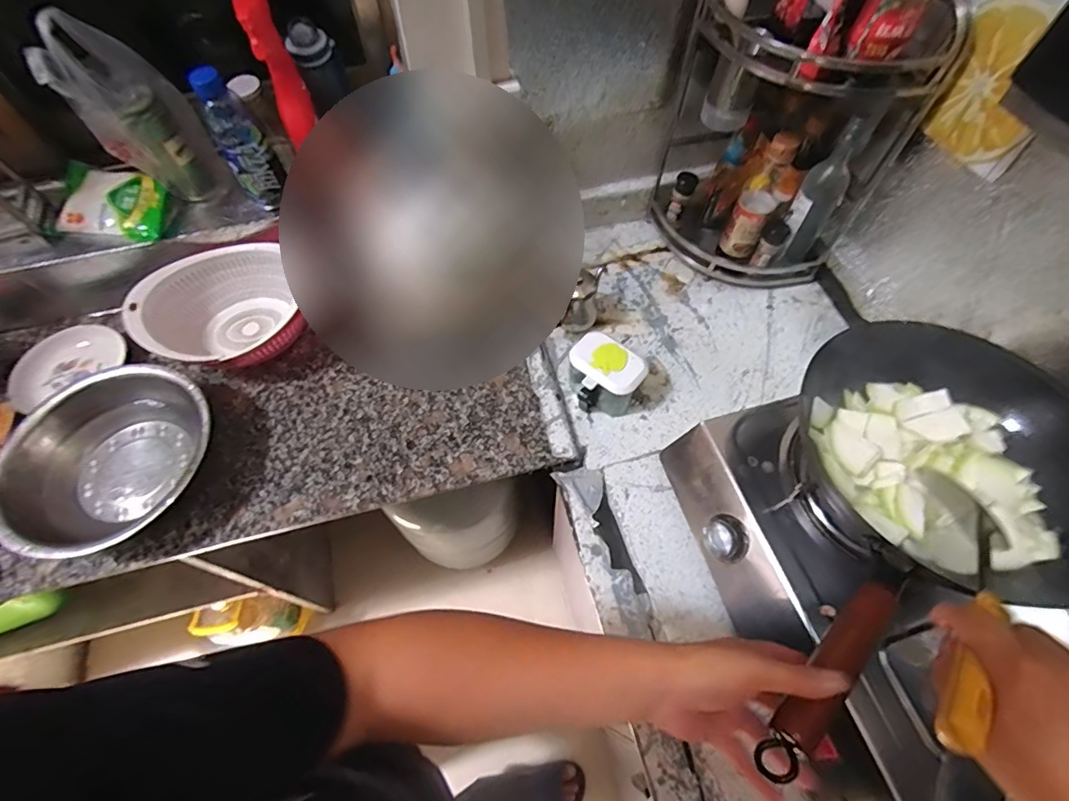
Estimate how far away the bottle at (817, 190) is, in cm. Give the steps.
Opposite edges: (864, 120), (780, 261)
Physical size ~ 26.6 cm
Size in pixels = sqrt((864 - 780)**2 + (261 - 120)**2) = 164 px
Focal length ~ 510 px
Distance from the camera = focal length * physical size / size in pixels = 510 * 26.6 / 164 = 82.7 cm
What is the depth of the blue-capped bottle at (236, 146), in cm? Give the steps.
Opposite edges: (191, 71), (279, 205)
Physical size ~ 25.2 cm
Size in pixels = sqrt((279 - 191)**2 + (205 - 71)**2) = 160 px
Distance from the camera = focal length * physical size / size in pixels = 510 * 25.2 / 160 = 80.3 cm
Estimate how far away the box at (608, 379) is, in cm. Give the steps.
Opposite edges: (608, 336), (608, 415)
Physical size ~ 12.5 cm
Size in pixels = 415 - 336 = 79 px
Distance from the camera = focal length * physical size / size in pixels = 510 * 12.5 / 79 = 80.7 cm
